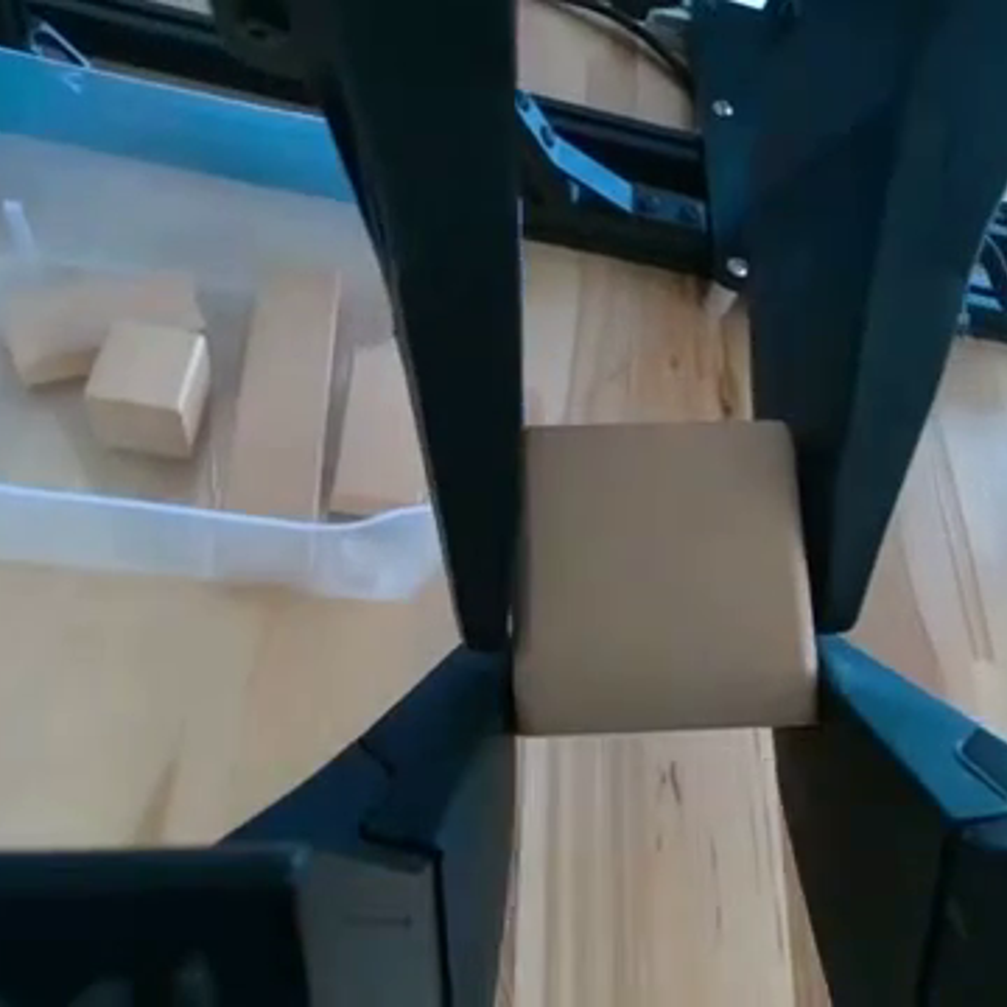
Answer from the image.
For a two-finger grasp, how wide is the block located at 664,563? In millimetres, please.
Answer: About 28 mm across.
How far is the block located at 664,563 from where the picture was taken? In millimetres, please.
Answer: Maybe 88 mm.
